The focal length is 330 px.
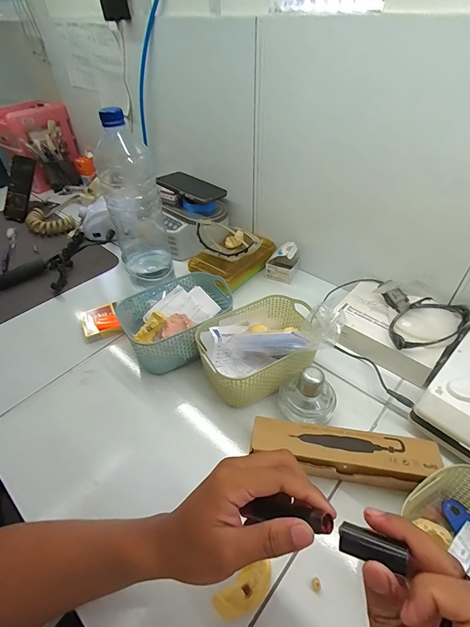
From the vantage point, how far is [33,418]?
0.493 m

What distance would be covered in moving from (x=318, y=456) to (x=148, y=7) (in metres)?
0.839

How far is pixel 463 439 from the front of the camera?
37.6 cm

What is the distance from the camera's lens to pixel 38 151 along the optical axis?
1018 millimetres

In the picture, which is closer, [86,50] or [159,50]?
[159,50]

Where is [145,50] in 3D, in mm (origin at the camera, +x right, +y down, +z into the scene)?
(-182, -536, 669)

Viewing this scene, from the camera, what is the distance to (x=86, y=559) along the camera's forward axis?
269mm

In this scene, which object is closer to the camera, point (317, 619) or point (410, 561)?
point (410, 561)

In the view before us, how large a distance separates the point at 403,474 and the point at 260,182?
0.564 meters

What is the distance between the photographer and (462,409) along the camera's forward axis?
0.381 metres

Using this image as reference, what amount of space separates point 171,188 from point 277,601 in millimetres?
689

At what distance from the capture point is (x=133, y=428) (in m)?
0.534

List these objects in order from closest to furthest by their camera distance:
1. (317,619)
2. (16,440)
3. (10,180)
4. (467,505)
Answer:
(317,619), (467,505), (16,440), (10,180)

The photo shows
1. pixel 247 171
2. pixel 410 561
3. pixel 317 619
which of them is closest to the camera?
pixel 410 561

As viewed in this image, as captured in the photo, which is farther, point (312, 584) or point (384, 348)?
point (384, 348)

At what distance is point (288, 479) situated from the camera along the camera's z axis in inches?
9.53

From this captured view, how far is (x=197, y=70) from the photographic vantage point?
2.341ft

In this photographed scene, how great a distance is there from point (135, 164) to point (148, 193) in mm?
45

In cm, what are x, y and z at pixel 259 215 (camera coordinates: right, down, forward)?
(5.3, -21.3, 71.1)

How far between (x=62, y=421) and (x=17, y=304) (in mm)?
276

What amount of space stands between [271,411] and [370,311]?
9.12 inches

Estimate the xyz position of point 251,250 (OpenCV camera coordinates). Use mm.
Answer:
(31, -115, 601)

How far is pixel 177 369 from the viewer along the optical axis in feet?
1.695
